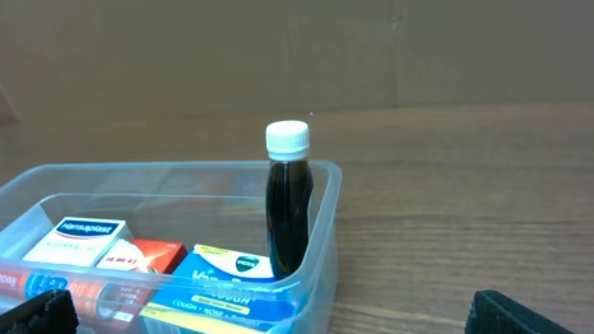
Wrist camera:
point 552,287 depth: 31.1 centimetres
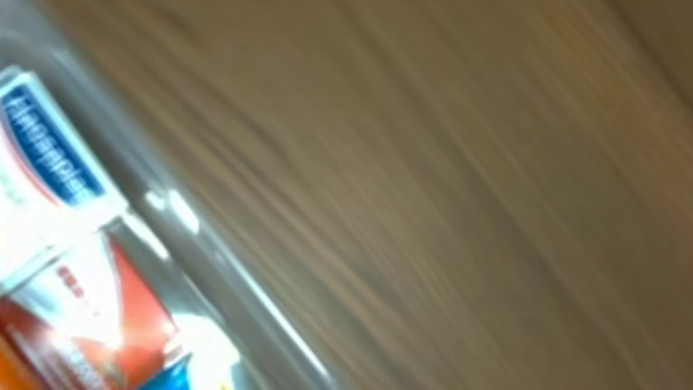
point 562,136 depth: 44.9 centimetres
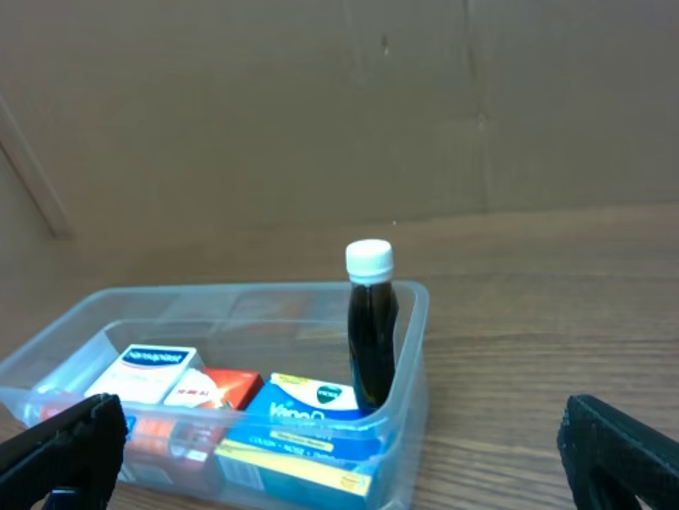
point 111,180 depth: 82.6 centimetres
